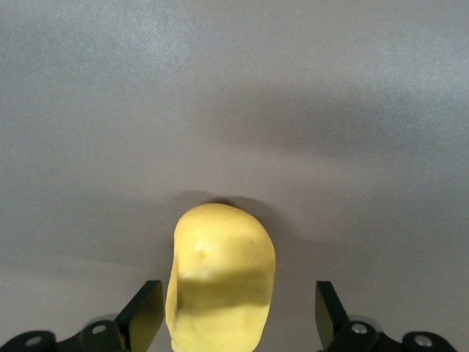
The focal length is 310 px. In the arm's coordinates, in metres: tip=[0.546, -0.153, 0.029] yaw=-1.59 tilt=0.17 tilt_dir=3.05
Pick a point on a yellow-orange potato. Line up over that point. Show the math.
Yellow-orange potato: at (220, 285)
Where the gripper would land: (239, 305)
Gap right in the image ≈ -0.007 m
Gap up in the image ≈ 0.020 m
Image right, in the arm's axes = (cos(yaw), sin(yaw)) = (cos(-1.59), sin(-1.59)) = (-0.019, -1.000)
Image up, in the arm's axes = (-sin(yaw), cos(yaw)) = (1.000, -0.019)
Move = gap right * image right + gap up * image up = -0.007 * (-0.019, -1.000) + 0.020 * (1.000, -0.019) = (0.020, 0.007) m
Target = tip + move = (0.546, -0.153) + (0.020, 0.007) = (0.566, -0.146) m
Distance to move = sqrt(0.020^2 + 0.007^2) = 0.021 m
Lined up before the move (within 0.02 m)? 0.021 >= 0.02, so no
